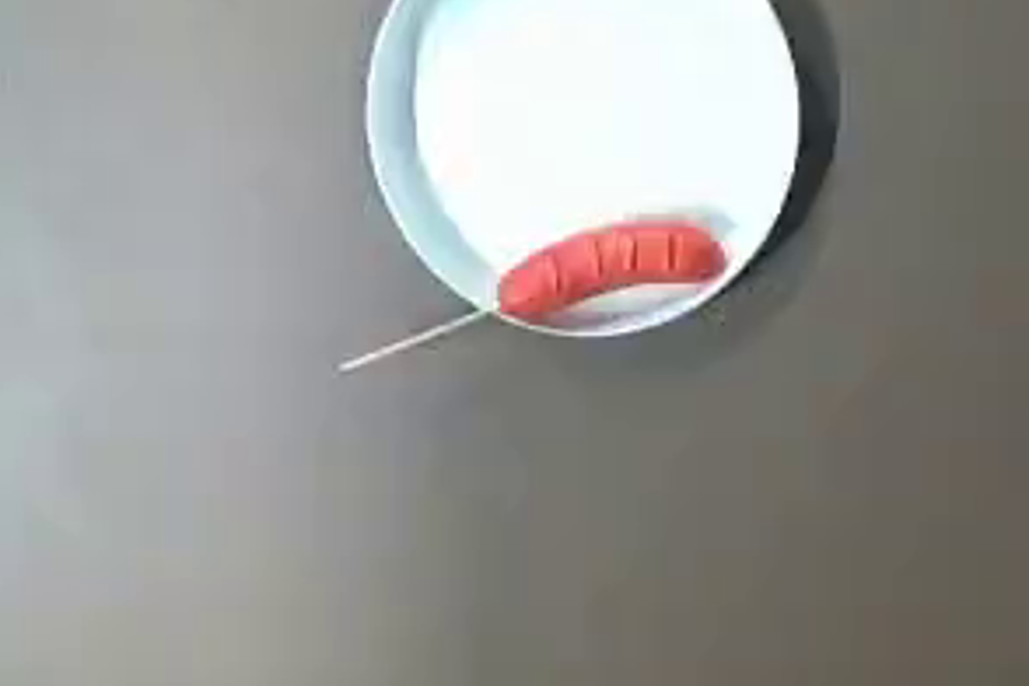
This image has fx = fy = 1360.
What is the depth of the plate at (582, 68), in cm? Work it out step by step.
Actual size: about 18.4 cm
Edges: (369, 113), (796, 113)
Size in the image = 796 - 369 = 427 px
Distance from the camera = focal length * actual size / size in the image = 1360 * 18.4 / 427 = 58.6 cm
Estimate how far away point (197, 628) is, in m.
0.668
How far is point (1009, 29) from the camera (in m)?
0.571
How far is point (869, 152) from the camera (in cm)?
58.7
